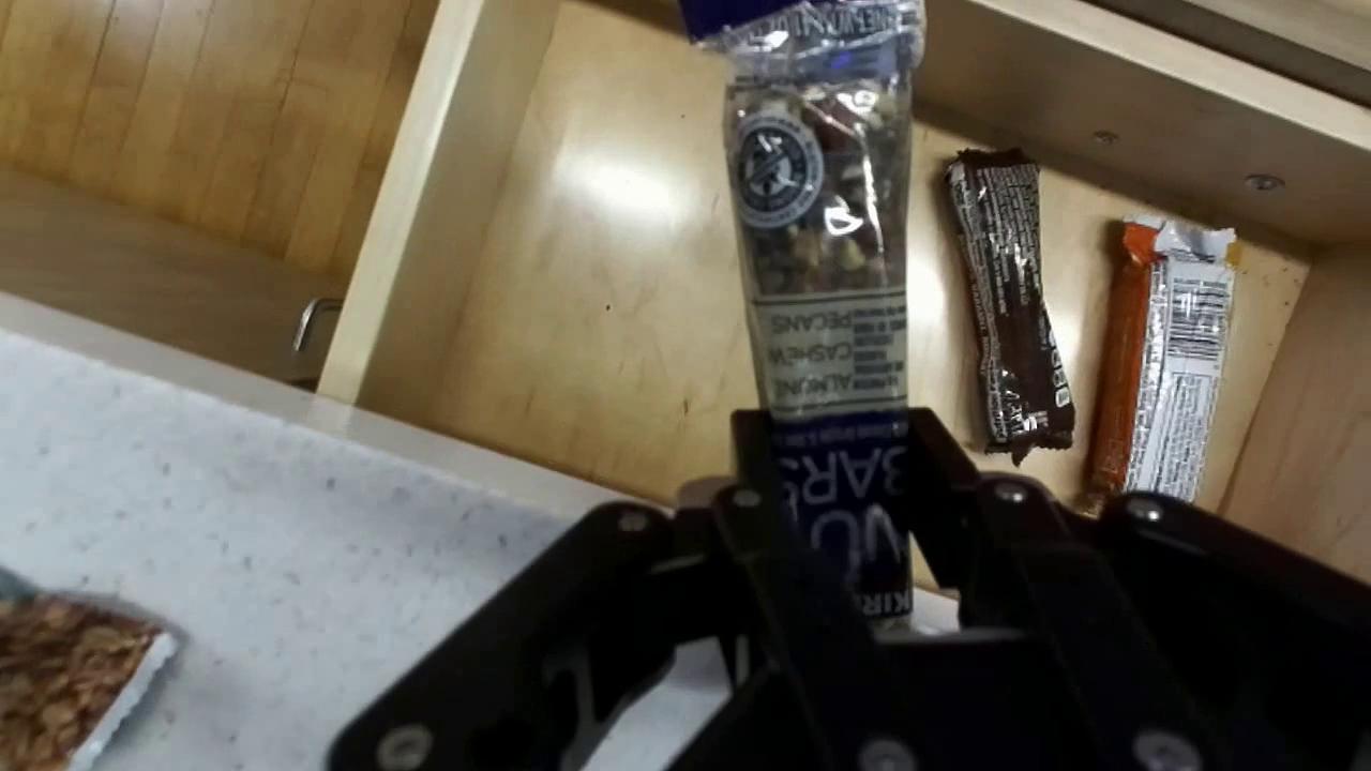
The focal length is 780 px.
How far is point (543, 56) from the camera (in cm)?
32.4
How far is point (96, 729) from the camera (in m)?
0.17
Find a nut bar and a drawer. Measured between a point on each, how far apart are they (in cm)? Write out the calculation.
Nut bar: pixel (992, 178), depth ≈ 31.0 cm
Drawer: pixel (540, 338), depth ≈ 33.2 cm
Gap in the image plane ≈ 19.4 cm
Depth gap = 33.2 - 31.0 = 2.2 cm
Distance = √(gap in the image plane² + depth gap²) = √(19.4² + 2.2²) = 19.5 cm
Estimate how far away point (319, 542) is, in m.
0.18
